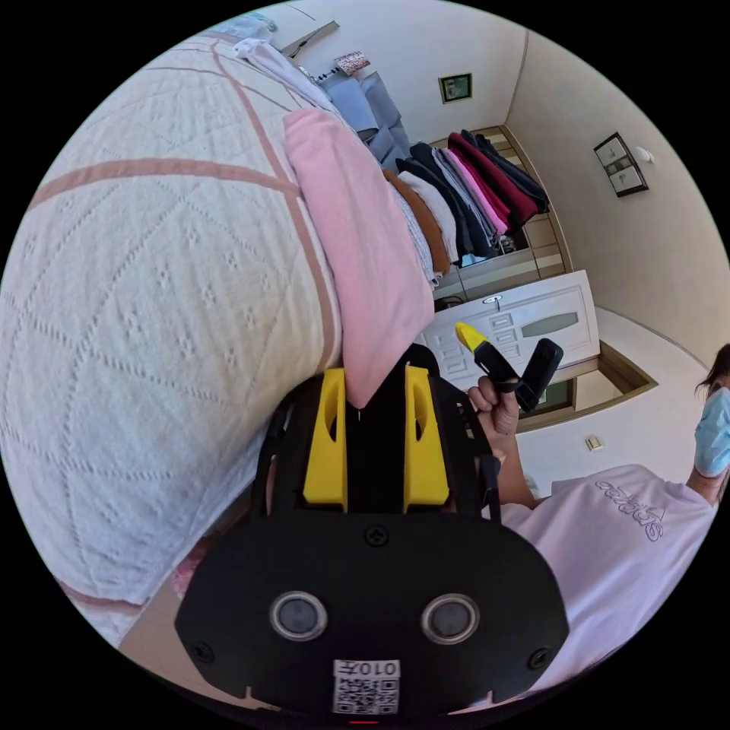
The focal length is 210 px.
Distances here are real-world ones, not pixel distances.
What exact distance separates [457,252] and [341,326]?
0.516m

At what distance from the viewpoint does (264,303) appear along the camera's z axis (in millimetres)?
66

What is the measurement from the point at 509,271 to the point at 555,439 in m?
2.815

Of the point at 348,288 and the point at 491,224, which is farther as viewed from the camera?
the point at 491,224

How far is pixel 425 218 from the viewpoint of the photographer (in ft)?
1.461

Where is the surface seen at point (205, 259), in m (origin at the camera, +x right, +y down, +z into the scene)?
(-0.046, -0.032, 0.044)

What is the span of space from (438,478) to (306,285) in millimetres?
92

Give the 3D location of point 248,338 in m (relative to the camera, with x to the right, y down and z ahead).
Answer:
(-0.038, -0.011, 0.061)

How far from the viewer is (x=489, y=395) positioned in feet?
0.828

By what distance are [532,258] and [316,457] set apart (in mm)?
3951

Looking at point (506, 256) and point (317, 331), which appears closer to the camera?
point (317, 331)

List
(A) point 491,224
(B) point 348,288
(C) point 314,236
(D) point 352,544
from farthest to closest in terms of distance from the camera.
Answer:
(A) point 491,224
(B) point 348,288
(C) point 314,236
(D) point 352,544

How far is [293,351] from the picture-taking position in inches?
3.26

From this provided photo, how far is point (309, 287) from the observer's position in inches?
3.44

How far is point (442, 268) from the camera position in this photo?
1.638ft

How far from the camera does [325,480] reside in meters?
0.066

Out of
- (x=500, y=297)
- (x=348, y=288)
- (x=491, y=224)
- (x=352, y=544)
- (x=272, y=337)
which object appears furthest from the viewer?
(x=500, y=297)

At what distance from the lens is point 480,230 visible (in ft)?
1.358

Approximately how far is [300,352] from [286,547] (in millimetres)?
71

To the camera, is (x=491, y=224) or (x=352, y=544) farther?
(x=491, y=224)

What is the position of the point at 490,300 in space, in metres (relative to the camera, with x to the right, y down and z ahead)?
(1.144, -0.674, 1.742)

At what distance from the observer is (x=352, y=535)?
4.6cm
